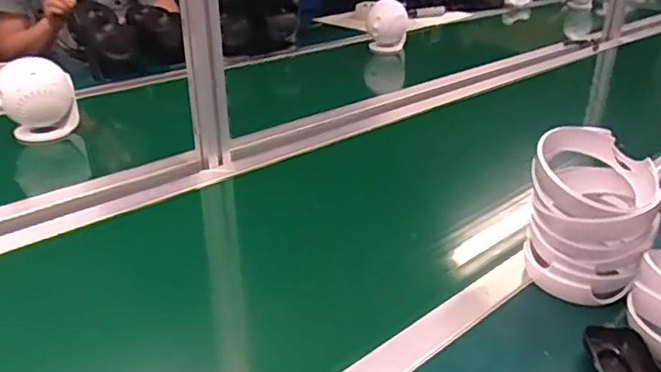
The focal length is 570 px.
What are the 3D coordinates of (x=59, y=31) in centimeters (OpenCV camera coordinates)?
(-71.2, -40.6, 150.0)

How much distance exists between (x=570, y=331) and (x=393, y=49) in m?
1.196

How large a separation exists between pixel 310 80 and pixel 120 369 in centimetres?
119.0

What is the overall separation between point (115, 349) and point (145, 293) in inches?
8.03

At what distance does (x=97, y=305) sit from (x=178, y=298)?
0.269m

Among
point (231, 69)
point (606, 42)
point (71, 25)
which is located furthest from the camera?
point (606, 42)

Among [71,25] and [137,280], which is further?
[137,280]

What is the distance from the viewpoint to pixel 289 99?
63.40 inches

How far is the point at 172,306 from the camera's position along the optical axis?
6.726 feet

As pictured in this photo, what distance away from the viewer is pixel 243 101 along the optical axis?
1560mm

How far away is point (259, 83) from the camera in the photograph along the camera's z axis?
1.562 metres

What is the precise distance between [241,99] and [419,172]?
52.8cm

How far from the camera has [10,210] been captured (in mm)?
807

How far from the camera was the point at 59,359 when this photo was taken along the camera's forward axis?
1855 millimetres

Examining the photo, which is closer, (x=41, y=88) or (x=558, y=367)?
(x=558, y=367)

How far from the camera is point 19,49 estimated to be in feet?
5.097

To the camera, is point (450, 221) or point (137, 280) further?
point (137, 280)

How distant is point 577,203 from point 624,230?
0.262 ft

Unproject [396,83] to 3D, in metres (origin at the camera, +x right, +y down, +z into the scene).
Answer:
(0.192, -0.296, 1.643)

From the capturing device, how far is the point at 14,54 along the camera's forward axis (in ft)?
5.194

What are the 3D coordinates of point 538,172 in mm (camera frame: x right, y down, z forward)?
(206, -13, 560)

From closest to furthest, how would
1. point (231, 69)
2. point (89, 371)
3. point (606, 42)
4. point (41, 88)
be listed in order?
point (41, 88) < point (231, 69) < point (606, 42) < point (89, 371)

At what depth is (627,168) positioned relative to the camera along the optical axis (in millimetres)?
594
